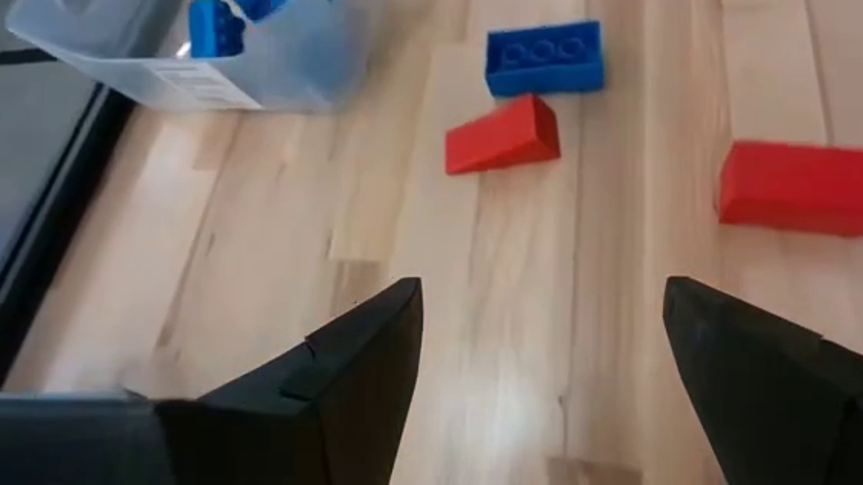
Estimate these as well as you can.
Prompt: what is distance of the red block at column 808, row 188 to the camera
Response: 0.207 m

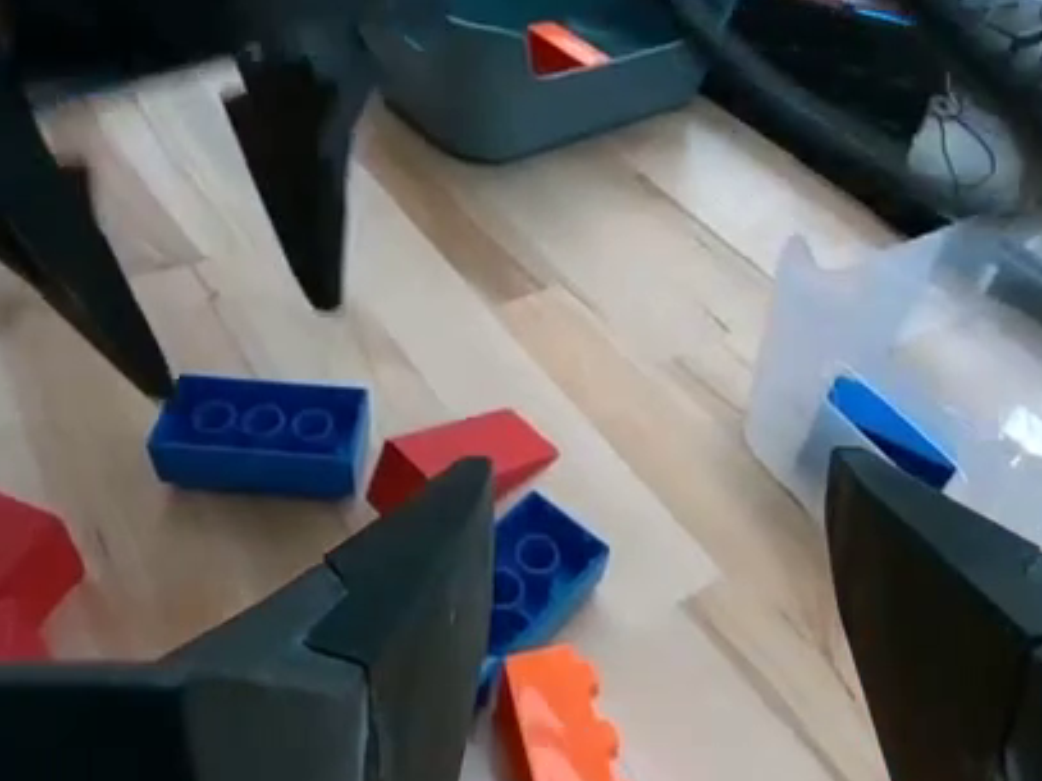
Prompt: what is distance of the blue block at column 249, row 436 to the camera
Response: 0.268 m

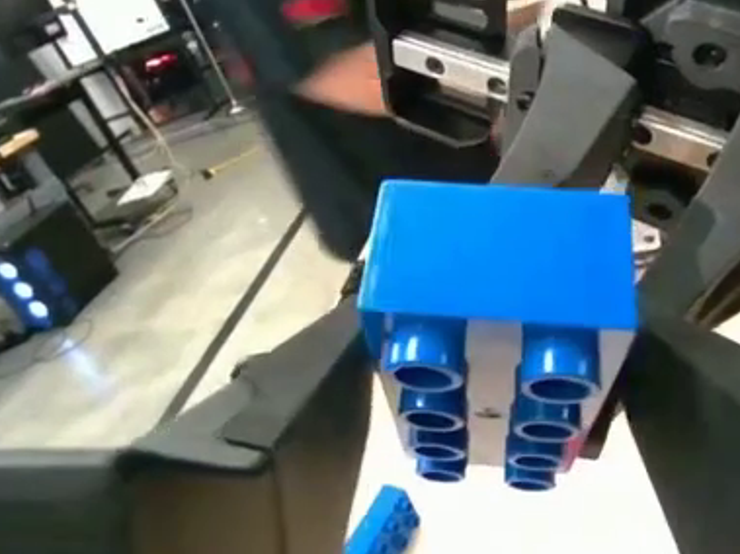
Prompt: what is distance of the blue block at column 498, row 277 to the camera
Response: 0.078 m

